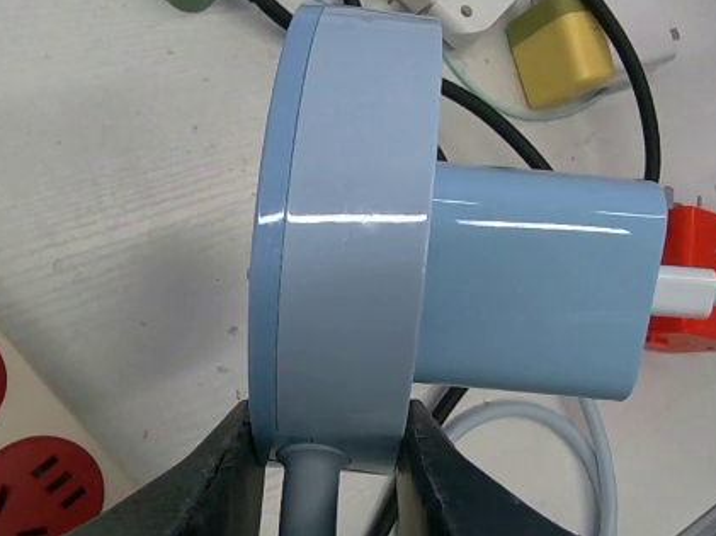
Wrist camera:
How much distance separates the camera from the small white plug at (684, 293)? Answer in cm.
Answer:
12cm
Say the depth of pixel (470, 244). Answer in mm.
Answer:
114mm
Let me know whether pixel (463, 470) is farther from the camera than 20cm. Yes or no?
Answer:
no
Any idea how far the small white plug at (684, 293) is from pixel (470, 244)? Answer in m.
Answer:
0.05m
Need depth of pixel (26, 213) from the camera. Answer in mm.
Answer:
232mm
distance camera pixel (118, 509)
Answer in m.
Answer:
0.09m
